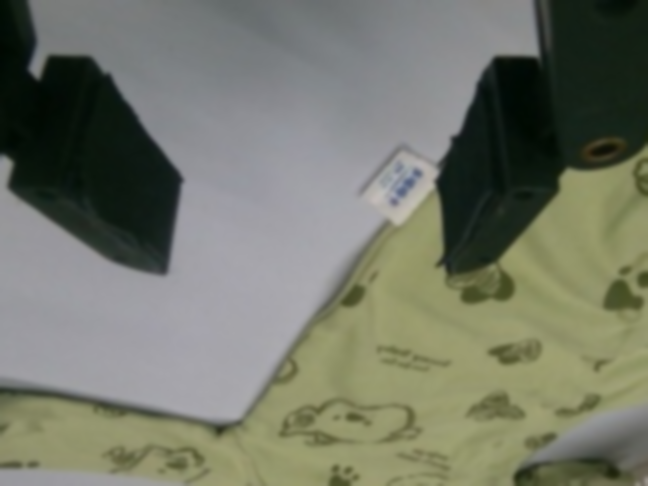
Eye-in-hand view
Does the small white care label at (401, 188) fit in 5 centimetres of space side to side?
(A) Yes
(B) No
A
